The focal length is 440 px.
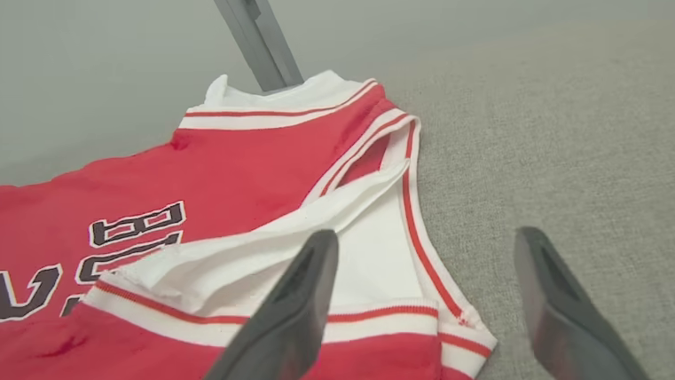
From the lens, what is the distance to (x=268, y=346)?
0.254 ft

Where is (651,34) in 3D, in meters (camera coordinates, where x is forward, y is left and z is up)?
(0.276, -0.225, 0.112)

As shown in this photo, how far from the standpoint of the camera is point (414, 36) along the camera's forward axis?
24.75 inches

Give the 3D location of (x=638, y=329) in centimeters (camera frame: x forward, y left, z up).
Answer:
(13.4, -10.1, -4.8)

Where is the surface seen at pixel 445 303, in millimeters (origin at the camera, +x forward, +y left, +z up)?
(163, -40, -43)

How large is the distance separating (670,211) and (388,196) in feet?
0.41

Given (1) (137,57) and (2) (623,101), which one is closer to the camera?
(2) (623,101)

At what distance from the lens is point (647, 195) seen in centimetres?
17.0

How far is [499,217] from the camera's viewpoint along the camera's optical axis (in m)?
0.19

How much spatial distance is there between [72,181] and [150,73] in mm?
427

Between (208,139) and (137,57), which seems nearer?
(208,139)

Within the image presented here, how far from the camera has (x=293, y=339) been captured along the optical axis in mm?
82

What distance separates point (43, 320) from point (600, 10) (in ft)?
2.18

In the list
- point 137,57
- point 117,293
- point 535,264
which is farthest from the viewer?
point 137,57

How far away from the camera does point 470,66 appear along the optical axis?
1.069ft

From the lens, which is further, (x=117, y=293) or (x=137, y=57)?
(x=137, y=57)

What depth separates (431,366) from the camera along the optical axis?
14.3 centimetres

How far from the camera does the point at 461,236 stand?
19.0 cm

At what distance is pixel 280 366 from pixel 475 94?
0.805 ft

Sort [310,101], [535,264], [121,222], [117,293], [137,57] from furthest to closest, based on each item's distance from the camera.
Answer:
1. [137,57]
2. [310,101]
3. [121,222]
4. [117,293]
5. [535,264]

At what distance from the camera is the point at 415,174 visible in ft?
0.75

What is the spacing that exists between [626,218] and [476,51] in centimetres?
22.4

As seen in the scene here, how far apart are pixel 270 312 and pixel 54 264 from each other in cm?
24.9
